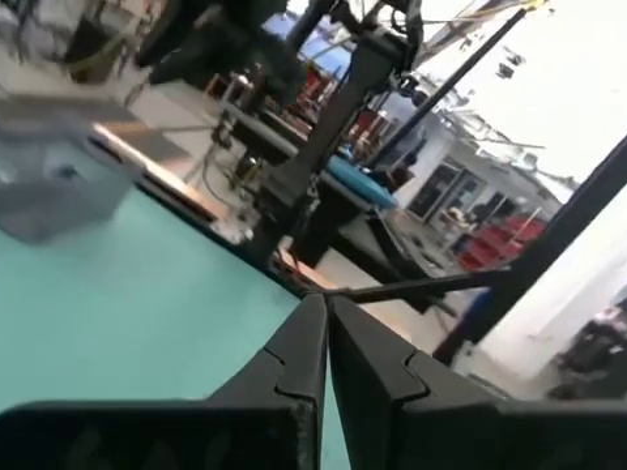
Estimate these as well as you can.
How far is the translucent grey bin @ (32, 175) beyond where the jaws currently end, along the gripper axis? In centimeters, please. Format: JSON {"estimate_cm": 33.2}
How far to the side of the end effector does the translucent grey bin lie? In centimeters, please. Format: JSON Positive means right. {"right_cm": -27.7}
